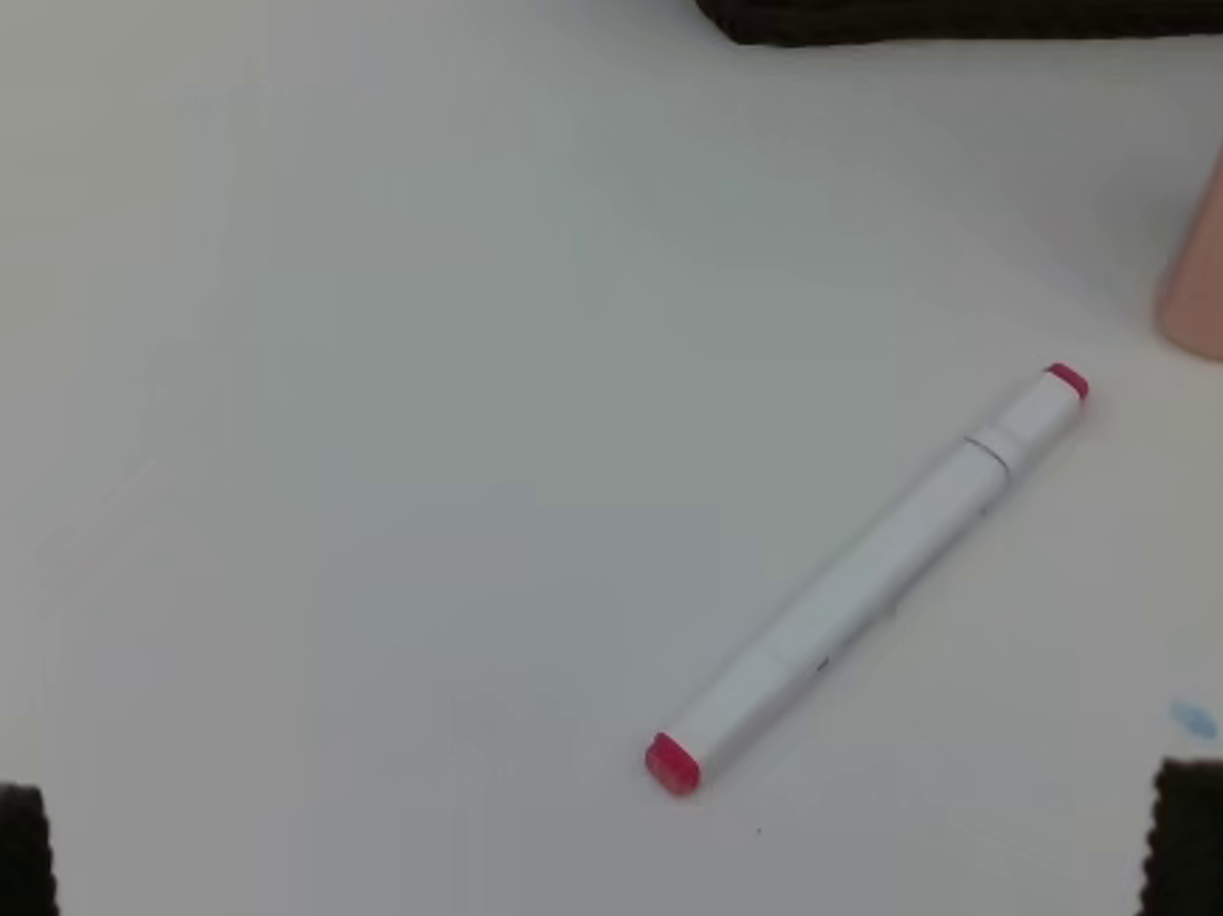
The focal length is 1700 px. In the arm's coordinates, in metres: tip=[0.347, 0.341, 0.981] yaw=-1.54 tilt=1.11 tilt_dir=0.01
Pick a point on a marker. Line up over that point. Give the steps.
Marker: at (866, 582)
Where the gripper would land: below the picture
Gap right in the picture ≈ 0.082 m
Gap up in the picture ≈ 0.181 m
Picture right, in the arm's axes = (cos(yaw), sin(yaw)) = (cos(-1.54), sin(-1.54)) = (0.031, -1.000)
Picture up, in the arm's axes = (-sin(yaw), cos(yaw)) = (1.000, 0.031)
Move = gap right · picture right + gap up · picture up = 0.082 · (0.031, -1.000) + 0.181 · (1.000, 0.031) = (0.184, -0.076) m
New position = tip + move = (0.347, 0.341) + (0.184, -0.076) = (0.531, 0.265) m
Distance to move = √(0.184² + (-0.076)²) = 0.199 m
Lined up before moving (within 0.02 m)? 0.199 ≥ 0.02, so no
